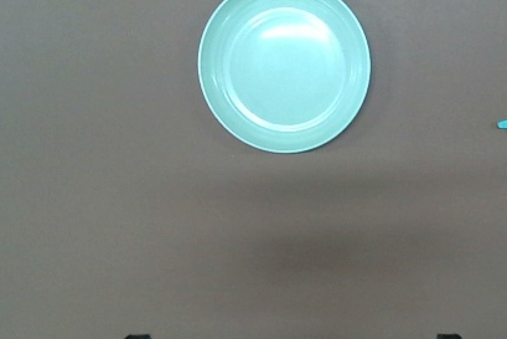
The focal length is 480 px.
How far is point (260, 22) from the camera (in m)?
0.555
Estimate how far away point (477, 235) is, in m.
0.599
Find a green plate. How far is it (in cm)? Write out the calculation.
Position in the image: (282, 51)
Edges: (198, 64), (370, 64)
Size in the image = 370 - 198 = 172 px
Real size ~ 19.7 cm
Depth = focal length * real size / size in the image = 480 * 19.7 / 172 = 55.0 cm
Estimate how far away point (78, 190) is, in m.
0.613
